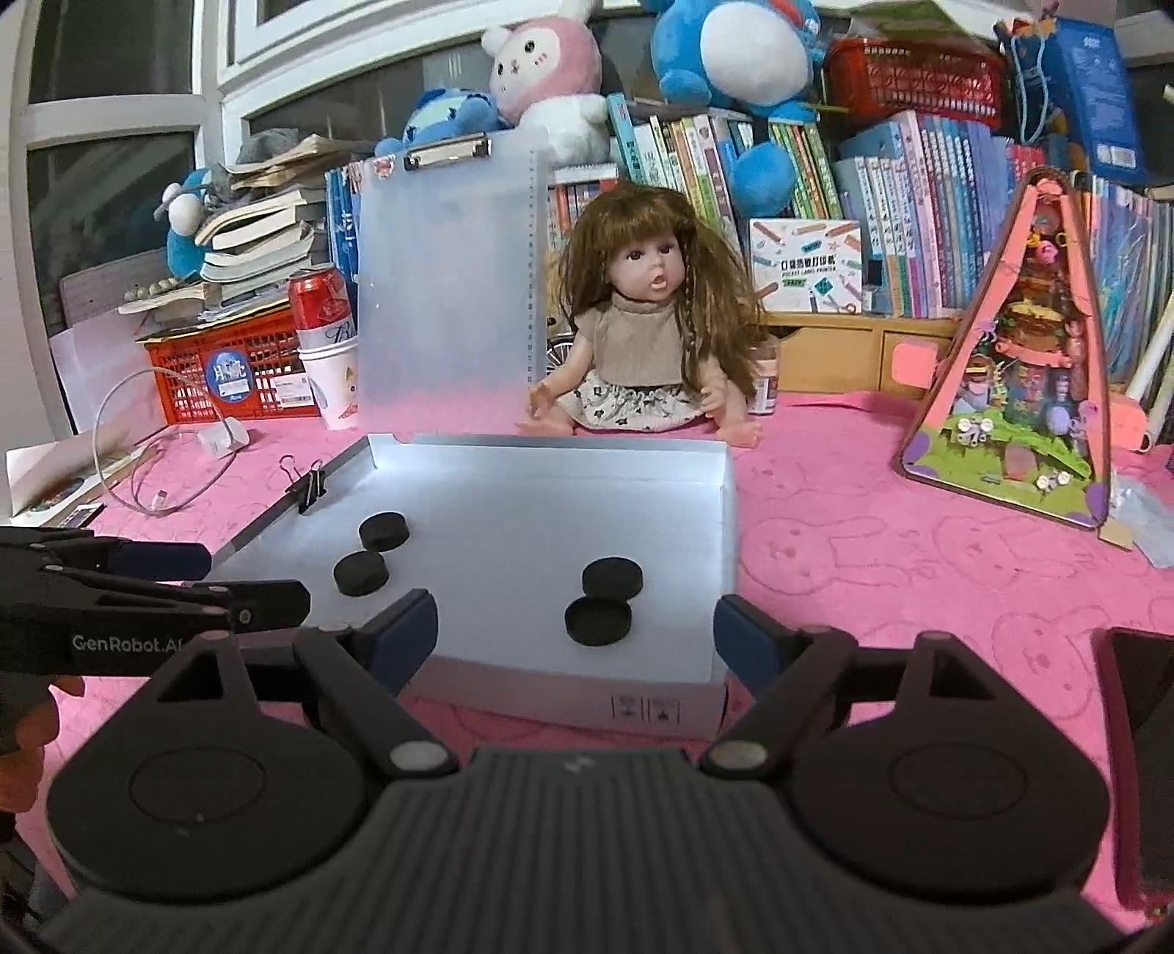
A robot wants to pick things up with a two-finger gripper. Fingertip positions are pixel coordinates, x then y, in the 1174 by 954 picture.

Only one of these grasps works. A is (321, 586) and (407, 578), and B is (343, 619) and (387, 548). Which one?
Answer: A

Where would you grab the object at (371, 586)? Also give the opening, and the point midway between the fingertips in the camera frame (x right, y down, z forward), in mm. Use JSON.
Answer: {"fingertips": [[323, 594], [404, 567]], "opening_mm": 55, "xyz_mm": [-133, 70, 312]}

